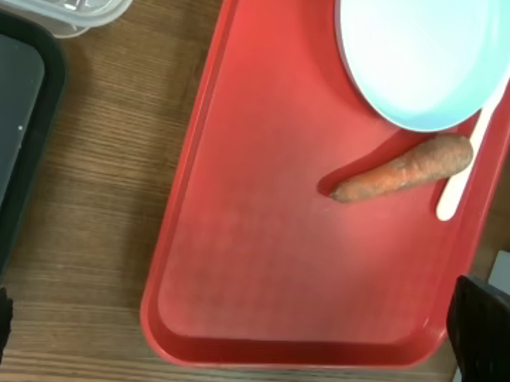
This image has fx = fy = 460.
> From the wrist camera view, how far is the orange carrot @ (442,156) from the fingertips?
0.31 m
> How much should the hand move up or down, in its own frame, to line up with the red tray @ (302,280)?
0.19 m down
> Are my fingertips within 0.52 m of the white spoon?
yes
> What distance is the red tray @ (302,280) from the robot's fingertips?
0.28 m
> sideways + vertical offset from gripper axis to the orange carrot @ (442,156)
0.17 m right, then 0.10 m down
